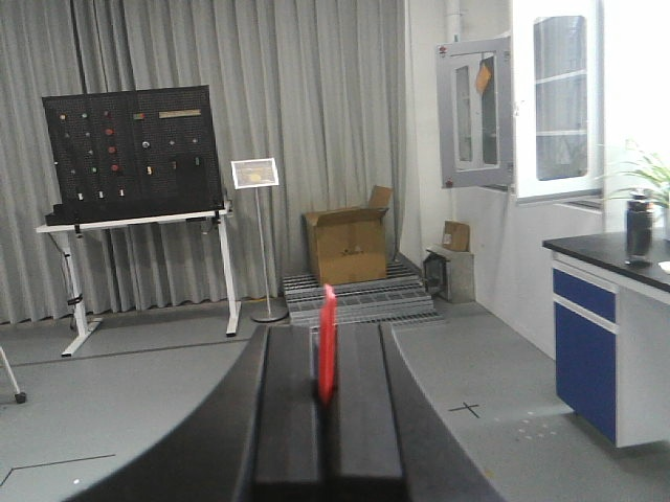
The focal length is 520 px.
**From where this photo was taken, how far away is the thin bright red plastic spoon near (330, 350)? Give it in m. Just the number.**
0.09

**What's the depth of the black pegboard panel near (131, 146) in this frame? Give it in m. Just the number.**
3.13

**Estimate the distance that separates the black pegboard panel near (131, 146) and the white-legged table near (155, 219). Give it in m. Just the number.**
0.46

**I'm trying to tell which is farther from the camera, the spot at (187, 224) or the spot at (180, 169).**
spot at (187, 224)

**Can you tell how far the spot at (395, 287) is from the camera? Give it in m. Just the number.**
3.55

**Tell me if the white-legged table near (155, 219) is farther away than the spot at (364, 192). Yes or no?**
No

